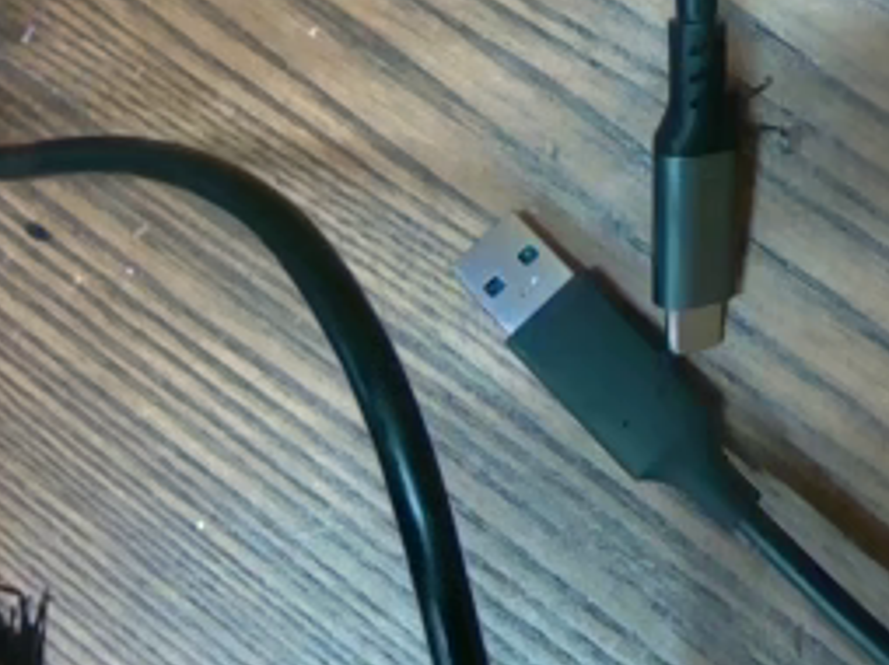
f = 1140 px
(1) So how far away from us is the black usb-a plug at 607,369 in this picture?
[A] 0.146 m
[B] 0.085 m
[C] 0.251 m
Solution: A
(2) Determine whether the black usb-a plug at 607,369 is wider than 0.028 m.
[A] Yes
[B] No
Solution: B
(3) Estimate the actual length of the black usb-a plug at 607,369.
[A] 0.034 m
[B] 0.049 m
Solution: B
